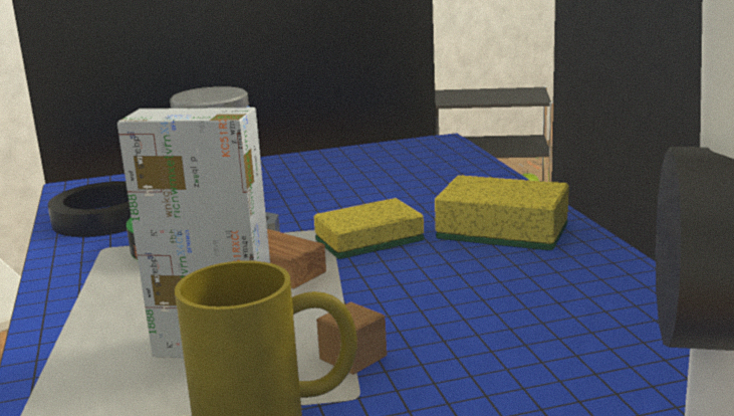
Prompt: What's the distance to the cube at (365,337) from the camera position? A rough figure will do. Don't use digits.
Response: fifty-nine centimetres

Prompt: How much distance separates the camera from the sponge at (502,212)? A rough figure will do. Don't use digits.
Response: seventy-seven centimetres

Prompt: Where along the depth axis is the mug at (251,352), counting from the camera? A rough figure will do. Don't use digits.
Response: forty-eight centimetres

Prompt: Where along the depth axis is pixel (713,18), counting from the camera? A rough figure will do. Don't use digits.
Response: twenty-seven centimetres

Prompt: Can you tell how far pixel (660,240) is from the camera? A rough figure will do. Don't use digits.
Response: twenty-nine centimetres

